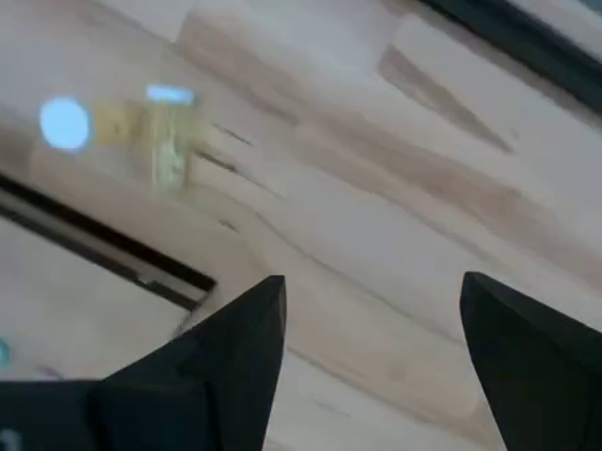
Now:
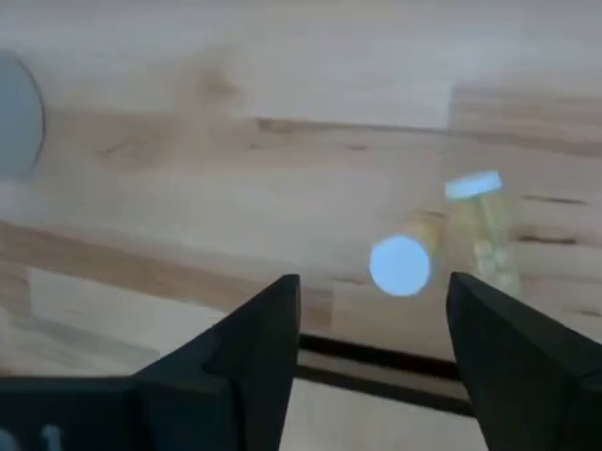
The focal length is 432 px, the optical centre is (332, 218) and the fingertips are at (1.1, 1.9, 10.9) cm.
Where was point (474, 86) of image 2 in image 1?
[203, 19]
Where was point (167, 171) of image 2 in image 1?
out of view
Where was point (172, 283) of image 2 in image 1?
out of view
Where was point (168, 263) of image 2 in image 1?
out of view
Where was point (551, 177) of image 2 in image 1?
[232, 115]
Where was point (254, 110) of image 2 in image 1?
out of view
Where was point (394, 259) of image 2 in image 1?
[63, 118]
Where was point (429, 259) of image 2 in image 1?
[89, 128]
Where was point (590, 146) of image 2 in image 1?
[265, 104]
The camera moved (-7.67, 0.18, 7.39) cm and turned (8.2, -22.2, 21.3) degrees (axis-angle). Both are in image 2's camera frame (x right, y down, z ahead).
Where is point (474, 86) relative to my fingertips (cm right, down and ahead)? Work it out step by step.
Same point in image 1: (203, 19)
Lens distortion: small
With the camera's turn undone = (203, 19) rotated by (-8.2, 22.2, -21.3) degrees = (327, 123)
Shift in x = 327 - 474 = -147 px
Pixels from centre = 327 - 332 = -5 px
Depth = (focal length · move right - pixels from centre · move ahead) / shift = (432 · (-7.67) - (-5) · 7.39) / (-147) = (-3313.44 - (-36.95)) / (-147) = -3276.49 / (-147) = 22.3 cm
Right of the camera = (x - centre x) · depth / focal length = (474 - 332) · 22.3 / 432 = 7.3 cm
Down from the camera = (y - centre y) · depth / focal length = (86 - 218) · 22.3 / 432 = -6.8 cm
Offset = (right, down, depth) - fingertips = (7.3, -6.8, 22.3) - (1.1, 1.9, 10.9) = (6.2, -8.7, 11.4) cm
Between the fingers? no
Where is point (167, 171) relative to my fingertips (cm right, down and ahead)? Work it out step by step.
Same point in image 1: out of view, so can't triangulate
Depth by eye ≈ 28.9 cm
Right of the camera = (x - centre x) · depth / focal length = (167 - 332) · 28.9 / 432 = -11.0 cm
Down from the camera = (y - centre y) · depth / focal length = (171 - 218) · 28.9 / 432 = -3.1 cm
Offset = (right, down, depth) - fingertips = (-11.0, -3.1, 28.9) - (1.1, 1.9, 10.9) = (-12.1, -5.0, 18.0) cm
Between the fingers? no
